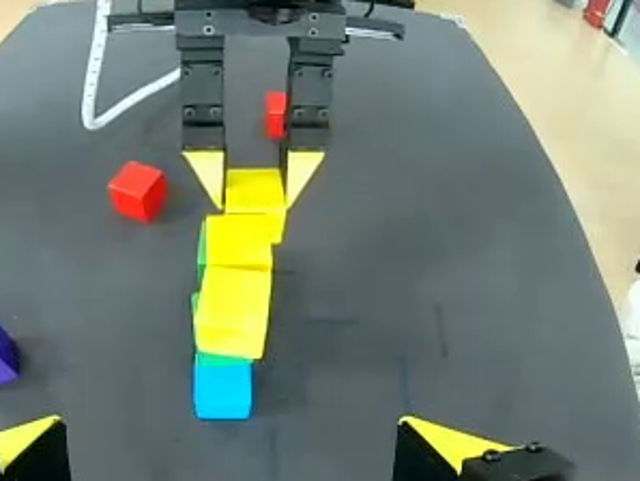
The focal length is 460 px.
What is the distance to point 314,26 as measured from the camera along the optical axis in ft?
0.606

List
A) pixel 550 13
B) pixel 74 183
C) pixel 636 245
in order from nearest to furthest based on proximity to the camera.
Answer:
pixel 74 183 → pixel 636 245 → pixel 550 13

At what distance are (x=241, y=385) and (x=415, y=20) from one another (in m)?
0.599

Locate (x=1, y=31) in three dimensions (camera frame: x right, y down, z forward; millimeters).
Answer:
(-1781, -1274, 1955)

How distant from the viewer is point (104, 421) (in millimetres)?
225

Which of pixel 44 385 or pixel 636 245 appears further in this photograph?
pixel 636 245

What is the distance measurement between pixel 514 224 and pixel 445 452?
33.7 cm

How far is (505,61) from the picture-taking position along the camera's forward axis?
236.6 cm

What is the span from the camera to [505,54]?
7.971 ft

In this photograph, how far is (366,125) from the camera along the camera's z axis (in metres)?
0.430

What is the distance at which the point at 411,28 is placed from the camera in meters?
0.597

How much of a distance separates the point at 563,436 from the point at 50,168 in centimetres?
45.7

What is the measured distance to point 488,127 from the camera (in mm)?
468

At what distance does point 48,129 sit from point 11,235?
0.429ft

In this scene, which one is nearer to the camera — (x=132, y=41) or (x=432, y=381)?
(x=432, y=381)

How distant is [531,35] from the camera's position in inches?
109.33

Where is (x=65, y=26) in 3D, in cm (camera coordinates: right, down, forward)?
(-33.5, -30.3, 50.3)

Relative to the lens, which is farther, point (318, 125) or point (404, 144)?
point (404, 144)

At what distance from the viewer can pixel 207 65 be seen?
19.7 centimetres

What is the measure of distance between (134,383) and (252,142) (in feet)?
0.759

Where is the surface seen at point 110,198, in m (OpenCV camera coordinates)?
(-0.162, -0.035, 0.329)

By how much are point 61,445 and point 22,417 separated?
181mm

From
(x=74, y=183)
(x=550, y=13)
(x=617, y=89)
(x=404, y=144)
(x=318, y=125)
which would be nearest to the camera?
(x=318, y=125)
